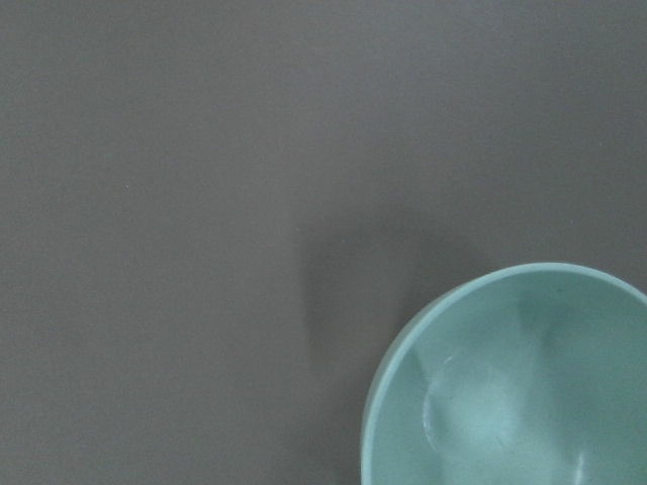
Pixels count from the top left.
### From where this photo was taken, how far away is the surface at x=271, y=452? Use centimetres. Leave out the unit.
20.3

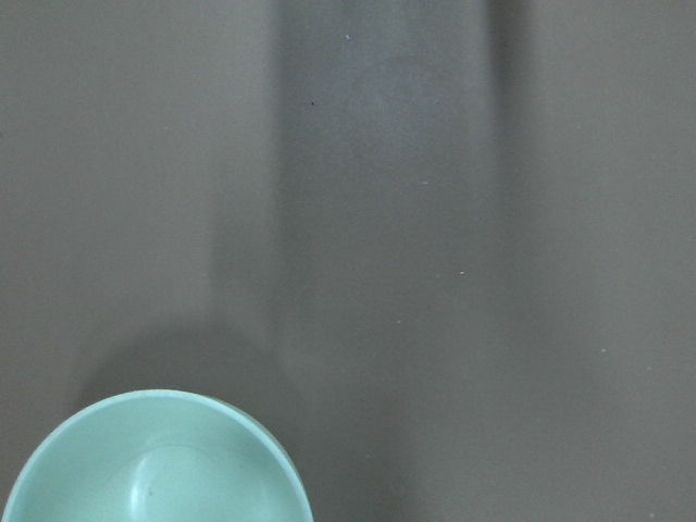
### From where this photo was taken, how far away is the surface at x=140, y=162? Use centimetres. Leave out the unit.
28.6

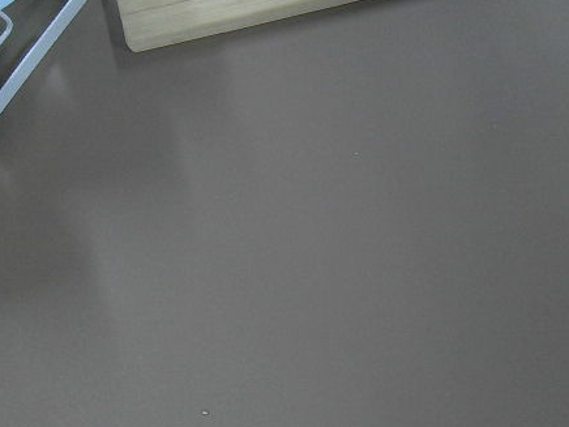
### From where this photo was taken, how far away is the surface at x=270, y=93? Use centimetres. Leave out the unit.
42.8

